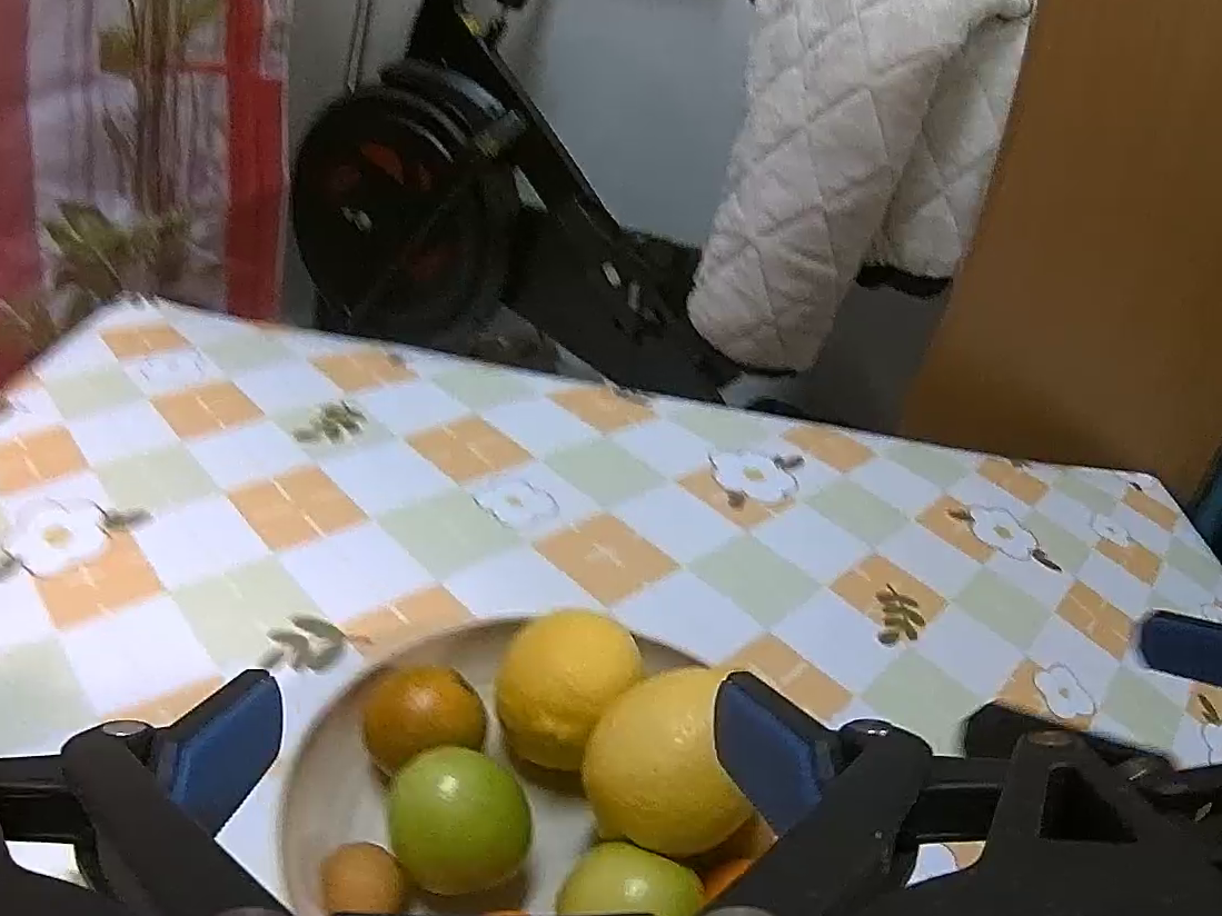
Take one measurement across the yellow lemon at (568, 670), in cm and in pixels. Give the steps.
True size ≈ 5.9 cm
Edges: (511, 752), (606, 617)
Size in pixels = √((606 - 511)² + (752 - 617)²) = 165 px
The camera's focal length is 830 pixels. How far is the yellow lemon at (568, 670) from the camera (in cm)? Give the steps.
Distance from the camera = focal length · true size / size in pixels = 830 · 5.9 / 165 = 29.7 cm
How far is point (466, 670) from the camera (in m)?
0.323
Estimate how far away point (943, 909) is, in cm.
5.6
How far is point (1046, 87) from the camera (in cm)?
51.7
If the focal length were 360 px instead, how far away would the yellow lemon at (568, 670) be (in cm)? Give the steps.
Distance from the camera = focal length · true size / size in pixels = 360 · 5.9 / 165 = 12.9 cm
